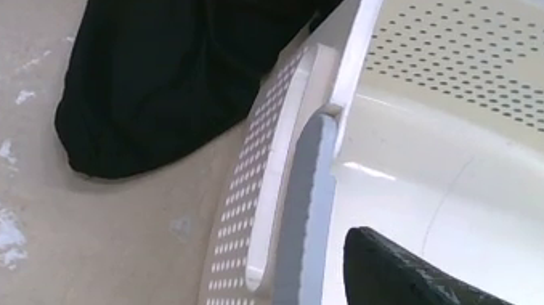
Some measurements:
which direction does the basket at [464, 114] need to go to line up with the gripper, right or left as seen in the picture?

left

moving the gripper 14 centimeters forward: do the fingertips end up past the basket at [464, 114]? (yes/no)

no

